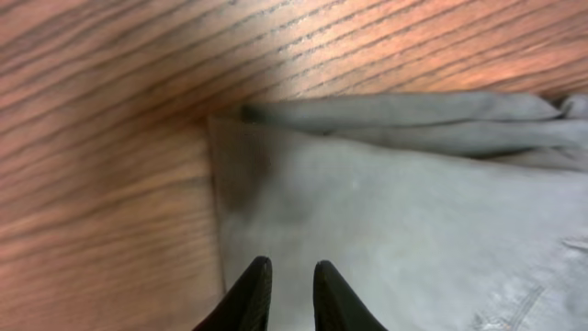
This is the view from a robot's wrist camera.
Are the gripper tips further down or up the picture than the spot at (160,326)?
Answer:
The gripper tips are further up in the picture.
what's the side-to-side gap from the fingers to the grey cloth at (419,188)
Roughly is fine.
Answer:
The horizontal offset in the image from the tool tip to the grey cloth at (419,188) is 7 cm to the right.
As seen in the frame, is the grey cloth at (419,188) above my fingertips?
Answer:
Yes.
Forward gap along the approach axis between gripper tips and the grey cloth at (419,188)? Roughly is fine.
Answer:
Looking down the gripper's axis, the fingertips are behind the grey cloth at (419,188) by 7 cm.
